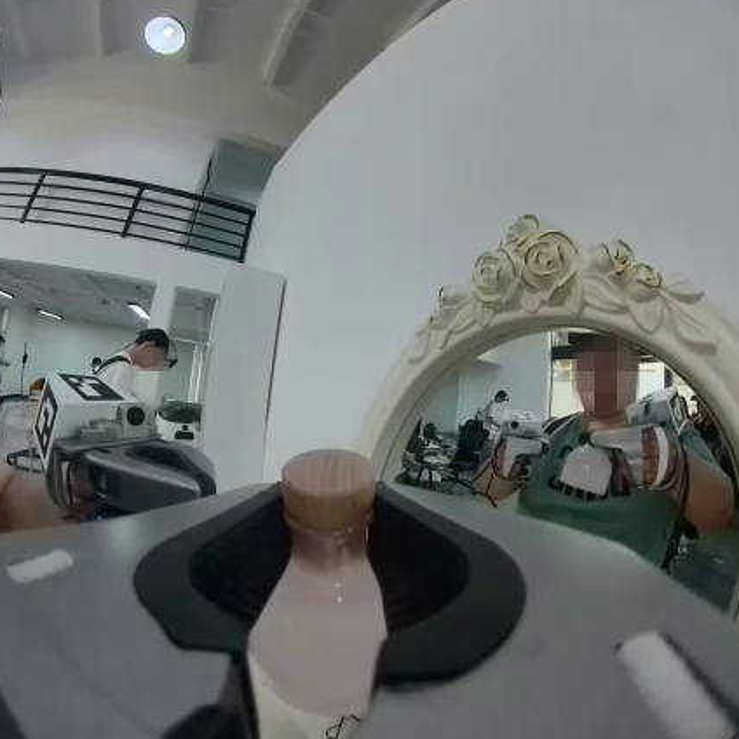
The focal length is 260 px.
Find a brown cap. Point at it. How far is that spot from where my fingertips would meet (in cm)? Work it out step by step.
Where the fingertips would meet: pixel (316, 482), depth ≈ 10.7 cm
Brown cap: pixel (328, 488), depth ≈ 9.3 cm
Forward = object depth - fingertip depth = 9.3 - 10.7 = -1.4 cm
Right of the fingertips ≈ 0.6 cm
Down from the fingertips ≈ -0.4 cm
Total distance = sqrt(forward^2 + right^2 + down^2) = sqrt((-1.4)^2 + 0.6^2 + (-0.4)^2) = 1.6 cm
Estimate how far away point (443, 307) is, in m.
0.253
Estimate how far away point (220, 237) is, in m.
2.890
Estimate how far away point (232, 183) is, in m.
3.208
